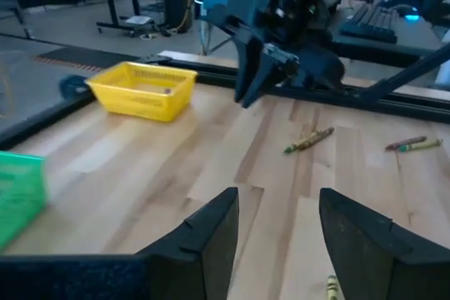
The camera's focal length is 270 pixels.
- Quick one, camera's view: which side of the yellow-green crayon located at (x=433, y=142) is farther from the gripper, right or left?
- right
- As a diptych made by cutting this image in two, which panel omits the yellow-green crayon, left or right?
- left
